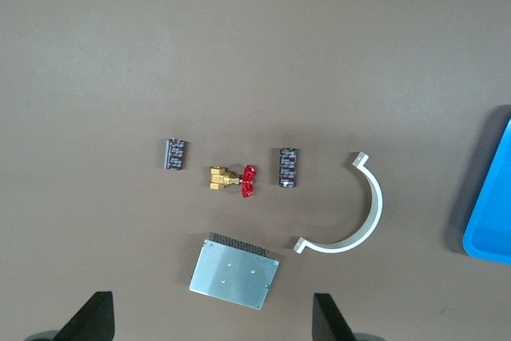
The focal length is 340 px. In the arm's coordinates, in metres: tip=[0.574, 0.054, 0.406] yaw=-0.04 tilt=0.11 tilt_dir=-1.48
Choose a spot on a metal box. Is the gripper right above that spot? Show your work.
Metal box: at (233, 272)
Spot straight below the gripper: (224, 175)
Gap right in the image ≈ 0.012 m
Gap up in the image ≈ -0.164 m
Image right, in the arm's axes = (cos(yaw), sin(yaw)) = (cos(-0.04), sin(-0.04)) = (0.999, -0.040)
Image up, in the arm's axes = (-sin(yaw), cos(yaw)) = (0.040, 0.999)
Move = gap right · image right + gap up · image up = 0.012 · (0.999, -0.040) + (-0.164) · (0.040, 0.999) = (0.005, -0.164) m
New position = tip + move = (0.574, 0.054) + (0.005, -0.164) = (0.579, -0.110) m
Distance to move = √(0.005² + (-0.164)²) = 0.164 m
Lined up (within 0.02 m)? 0.164 ≥ 0.02, so no
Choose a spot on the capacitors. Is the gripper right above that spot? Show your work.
Capacitors: at (176, 154)
Spot straight below the gripper: (224, 175)
Gap right in the image ≈ -0.074 m
Gap up in the image ≈ 0.036 m
Image right, in the arm's axes = (cos(yaw), sin(yaw)) = (cos(-0.04), sin(-0.04)) = (0.999, -0.040)
Image up, in the arm's axes = (-sin(yaw), cos(yaw)) = (0.040, 0.999)
Move = gap right · image right + gap up · image up = -0.074 · (0.999, -0.040) + 0.036 · (0.040, 0.999) = (-0.072, 0.039) m
New position = tip + move = (0.574, 0.054) + (-0.072, 0.039) = (0.502, 0.093) m
Distance to move = √((-0.072)² + 0.039²) = 0.082 m
Lined up (within 0.02 m)? 0.082 ≥ 0.02, so no
